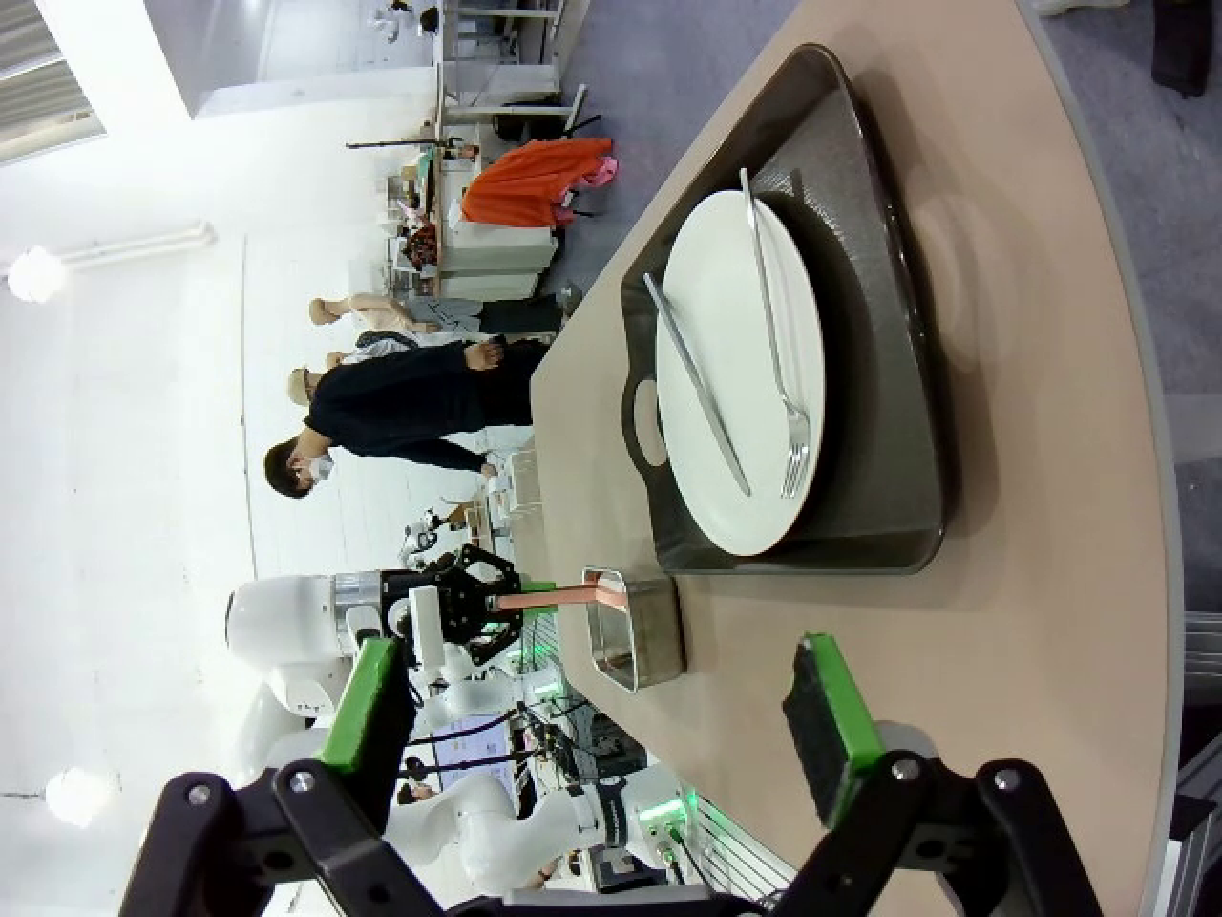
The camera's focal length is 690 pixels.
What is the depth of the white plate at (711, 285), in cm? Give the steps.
Actual size ~ 25.3 cm
Edges: (740, 193), (740, 554)
Size in the image = 554 - 193 = 361 px
Depth = focal length * actual size / size in the image = 690 * 25.3 / 361 = 48.4 cm
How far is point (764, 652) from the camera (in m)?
0.519
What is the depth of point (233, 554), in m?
4.061
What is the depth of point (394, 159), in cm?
393.0
